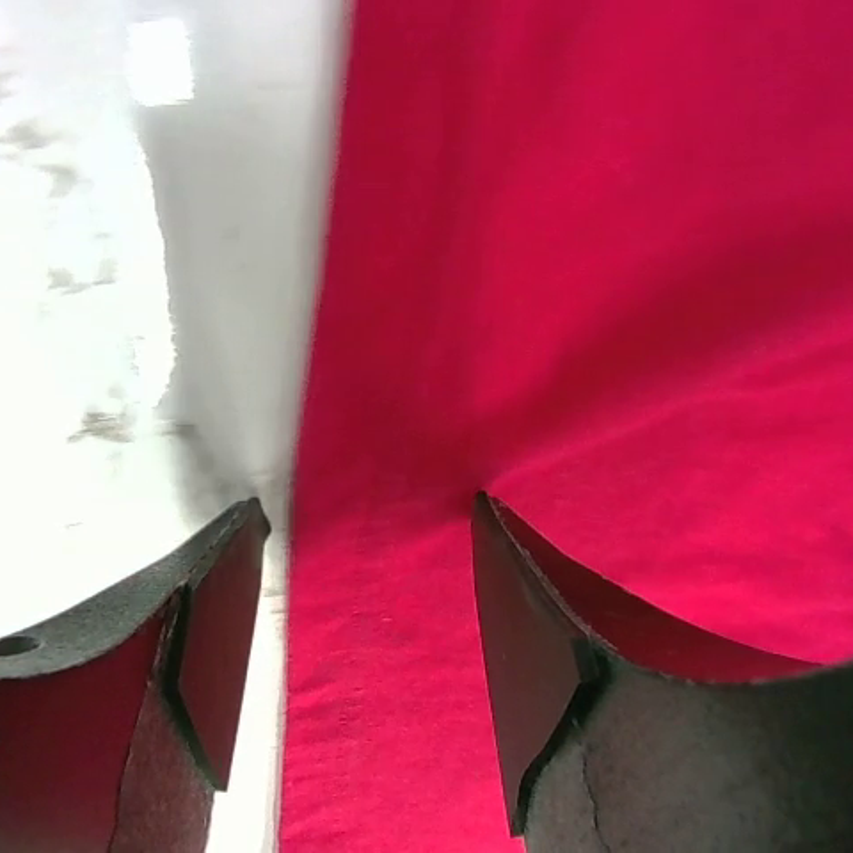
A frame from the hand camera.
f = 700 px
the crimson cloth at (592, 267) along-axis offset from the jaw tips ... 23 millimetres
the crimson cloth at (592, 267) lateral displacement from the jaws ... right 42 millimetres
